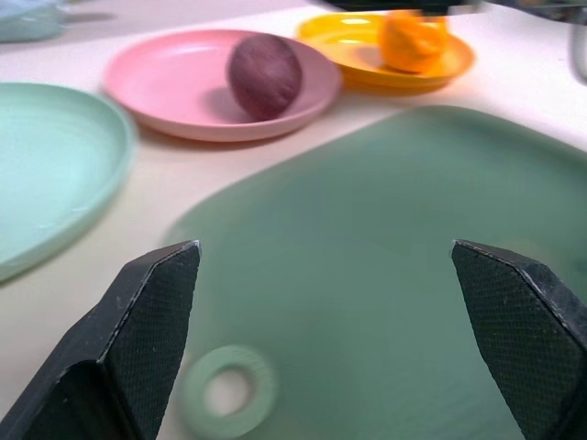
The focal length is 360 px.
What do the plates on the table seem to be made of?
They seem to be made of plastic.
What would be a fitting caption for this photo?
A robot gripper hovers over a green board on a table set with colorful plates.
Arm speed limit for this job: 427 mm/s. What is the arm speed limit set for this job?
427 mm/s
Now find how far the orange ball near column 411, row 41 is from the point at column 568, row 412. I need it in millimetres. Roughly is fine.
369
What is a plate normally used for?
A plate is normally used for holding or serving food.
